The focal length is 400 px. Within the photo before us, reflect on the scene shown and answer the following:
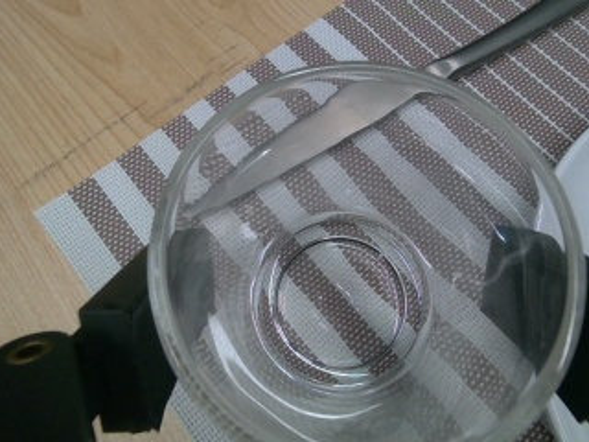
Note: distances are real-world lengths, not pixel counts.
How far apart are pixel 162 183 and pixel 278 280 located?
0.065 metres

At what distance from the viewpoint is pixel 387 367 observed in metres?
0.120

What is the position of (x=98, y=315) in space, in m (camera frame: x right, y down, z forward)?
(-0.032, 0.015, 0.066)

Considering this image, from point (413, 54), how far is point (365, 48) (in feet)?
0.072

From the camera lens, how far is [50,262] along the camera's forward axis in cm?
15.8

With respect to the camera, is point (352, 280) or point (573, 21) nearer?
point (352, 280)

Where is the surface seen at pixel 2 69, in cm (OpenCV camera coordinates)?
(-13.1, -6.8, 18.6)

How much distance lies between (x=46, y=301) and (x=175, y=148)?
0.076 metres

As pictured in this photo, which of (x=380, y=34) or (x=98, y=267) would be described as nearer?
(x=98, y=267)

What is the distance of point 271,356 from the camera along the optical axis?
12.3 cm

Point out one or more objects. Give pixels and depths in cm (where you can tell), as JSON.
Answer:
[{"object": "upright glass", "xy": [369, 256]}, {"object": "knife", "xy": [516, 32], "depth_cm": 17.5}, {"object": "placemat", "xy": [111, 212], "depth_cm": 16.2}]

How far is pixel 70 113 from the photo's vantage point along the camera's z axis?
0.177 metres

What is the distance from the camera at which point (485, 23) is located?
0.182m

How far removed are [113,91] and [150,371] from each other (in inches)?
5.83

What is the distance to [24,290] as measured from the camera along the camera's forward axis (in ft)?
0.509

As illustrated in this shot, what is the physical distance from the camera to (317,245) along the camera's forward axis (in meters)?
0.143

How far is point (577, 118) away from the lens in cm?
16.6

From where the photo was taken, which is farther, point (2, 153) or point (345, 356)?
point (2, 153)
